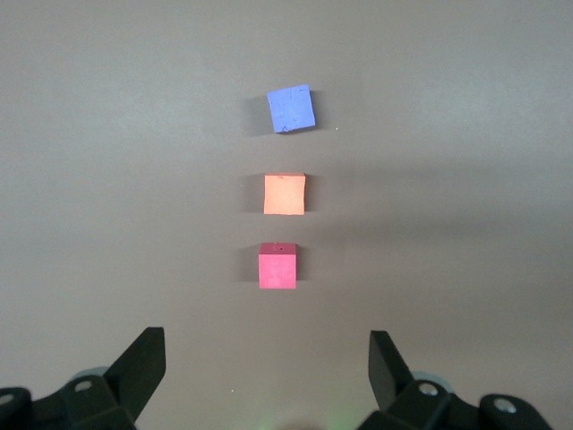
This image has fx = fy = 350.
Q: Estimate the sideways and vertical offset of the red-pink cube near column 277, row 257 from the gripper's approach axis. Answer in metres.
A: 0.009 to the left and 0.034 down
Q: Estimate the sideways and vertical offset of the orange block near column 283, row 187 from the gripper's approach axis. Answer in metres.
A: 0.001 to the right and 0.077 up
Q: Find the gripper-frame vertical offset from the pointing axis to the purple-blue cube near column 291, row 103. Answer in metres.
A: 0.200 up
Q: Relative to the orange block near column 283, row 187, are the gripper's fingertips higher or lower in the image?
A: lower
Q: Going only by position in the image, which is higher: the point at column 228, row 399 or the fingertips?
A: the fingertips
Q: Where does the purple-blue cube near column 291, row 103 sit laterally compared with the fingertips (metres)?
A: 0.013 to the right
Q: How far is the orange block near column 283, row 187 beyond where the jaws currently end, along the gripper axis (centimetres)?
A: 37.7
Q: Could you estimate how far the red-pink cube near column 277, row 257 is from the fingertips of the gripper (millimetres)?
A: 395
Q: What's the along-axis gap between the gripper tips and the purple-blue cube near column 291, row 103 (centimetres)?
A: 36.0
